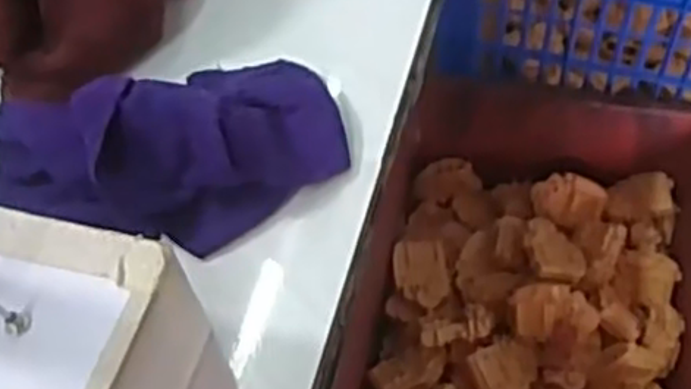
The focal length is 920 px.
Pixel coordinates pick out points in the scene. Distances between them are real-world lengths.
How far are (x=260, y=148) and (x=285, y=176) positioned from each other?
0.017 metres

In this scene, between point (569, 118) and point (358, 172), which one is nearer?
point (358, 172)

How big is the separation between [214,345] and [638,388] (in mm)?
748

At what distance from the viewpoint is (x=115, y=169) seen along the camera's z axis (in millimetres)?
413

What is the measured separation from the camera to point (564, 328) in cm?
100.6

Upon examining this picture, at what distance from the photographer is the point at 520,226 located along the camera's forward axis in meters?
1.102

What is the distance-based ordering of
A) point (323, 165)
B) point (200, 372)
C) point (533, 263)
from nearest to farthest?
point (200, 372)
point (323, 165)
point (533, 263)

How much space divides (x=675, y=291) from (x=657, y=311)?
40 mm

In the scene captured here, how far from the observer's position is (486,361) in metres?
1.031

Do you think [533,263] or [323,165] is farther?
[533,263]

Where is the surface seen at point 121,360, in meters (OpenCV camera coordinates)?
(-0.079, 0.059, 0.330)

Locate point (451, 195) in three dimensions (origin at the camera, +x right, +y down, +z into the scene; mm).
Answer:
(144, 2, 1244)

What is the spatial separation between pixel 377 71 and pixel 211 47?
88 millimetres

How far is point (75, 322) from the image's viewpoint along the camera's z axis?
339 mm

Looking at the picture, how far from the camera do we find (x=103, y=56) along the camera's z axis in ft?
1.552

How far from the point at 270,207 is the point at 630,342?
68.3cm

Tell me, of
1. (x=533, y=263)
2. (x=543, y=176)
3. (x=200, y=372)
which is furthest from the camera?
(x=543, y=176)

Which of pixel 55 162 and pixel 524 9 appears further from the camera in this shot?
pixel 524 9

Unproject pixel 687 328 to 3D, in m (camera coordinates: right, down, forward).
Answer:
(0.393, 0.153, 1.016)

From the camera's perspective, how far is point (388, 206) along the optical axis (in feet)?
3.763

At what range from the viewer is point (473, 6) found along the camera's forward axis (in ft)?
3.608

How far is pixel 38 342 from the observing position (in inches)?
13.27

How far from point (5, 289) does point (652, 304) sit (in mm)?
883
